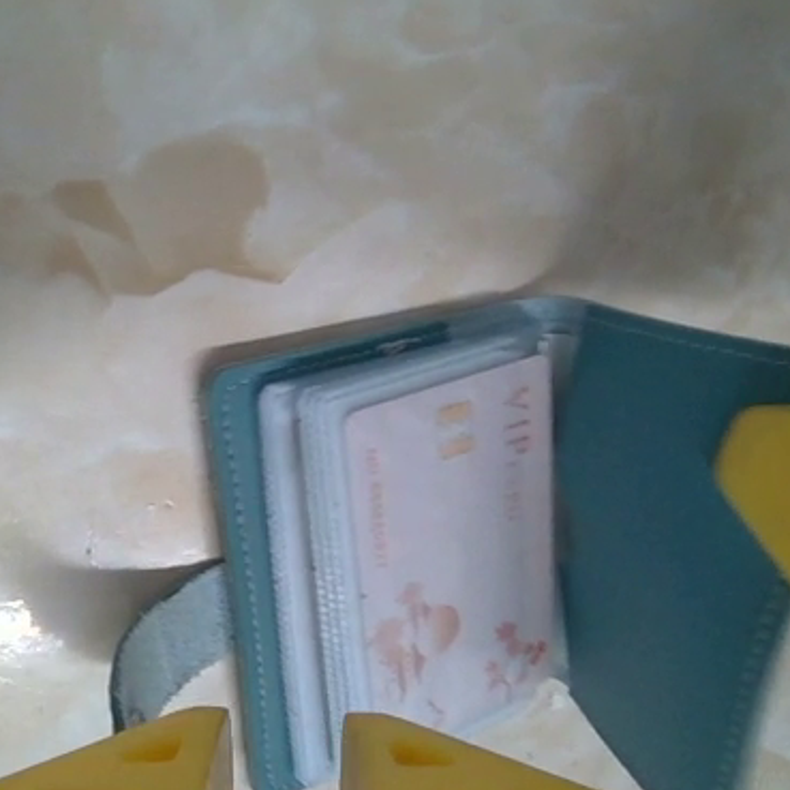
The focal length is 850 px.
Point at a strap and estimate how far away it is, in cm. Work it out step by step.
Pixel: (178, 639)
Edges: (110, 700), (226, 596)
Size in pixels = √((226 - 110)² + (700 - 596)²) = 156 px
True size ≈ 3.2 cm
Distance from the camera = focal length · true size / size in pixels = 850 · 3.2 / 156 = 17.4 cm
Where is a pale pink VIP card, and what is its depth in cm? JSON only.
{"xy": [450, 463], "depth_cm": 17.9}
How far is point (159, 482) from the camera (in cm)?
16.3
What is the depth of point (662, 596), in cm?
17.6
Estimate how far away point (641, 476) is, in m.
0.176
